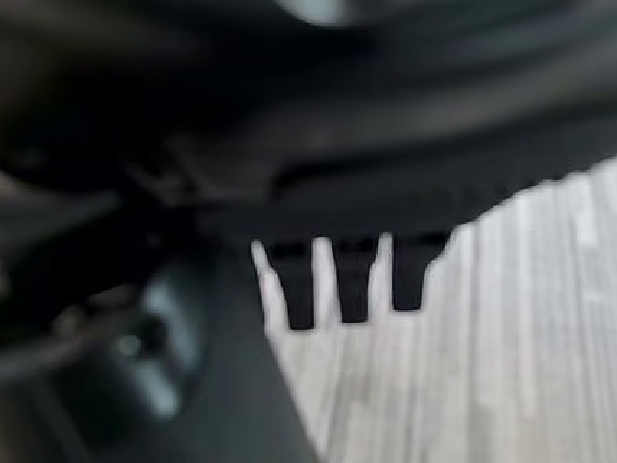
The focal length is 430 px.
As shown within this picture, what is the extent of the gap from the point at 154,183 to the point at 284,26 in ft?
0.084

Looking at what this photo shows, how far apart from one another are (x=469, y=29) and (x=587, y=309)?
0.688 metres

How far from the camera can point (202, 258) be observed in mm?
71

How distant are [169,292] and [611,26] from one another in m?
0.066

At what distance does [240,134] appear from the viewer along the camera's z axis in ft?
0.189

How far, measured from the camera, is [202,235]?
7.1 cm

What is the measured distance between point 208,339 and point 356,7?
5.0cm

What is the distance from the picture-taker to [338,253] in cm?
10.8

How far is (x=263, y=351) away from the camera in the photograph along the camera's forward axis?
83 mm

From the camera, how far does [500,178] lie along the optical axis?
6.2 centimetres

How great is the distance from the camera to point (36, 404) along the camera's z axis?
0.058m

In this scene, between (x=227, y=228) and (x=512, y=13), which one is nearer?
(x=512, y=13)

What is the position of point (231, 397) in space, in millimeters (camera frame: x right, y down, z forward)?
(-13, 28, 73)

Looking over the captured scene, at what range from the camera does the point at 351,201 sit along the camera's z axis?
65 mm

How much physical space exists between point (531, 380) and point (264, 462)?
575 millimetres

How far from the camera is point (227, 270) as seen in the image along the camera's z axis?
0.075 m

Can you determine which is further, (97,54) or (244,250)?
(244,250)

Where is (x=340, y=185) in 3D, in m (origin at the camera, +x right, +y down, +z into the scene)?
(0.005, -0.006, 0.062)

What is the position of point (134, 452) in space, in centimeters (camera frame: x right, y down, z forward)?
(-2.4, 3.1, 6.1)

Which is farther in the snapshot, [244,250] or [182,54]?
[244,250]

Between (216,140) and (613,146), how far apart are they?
0.055 metres
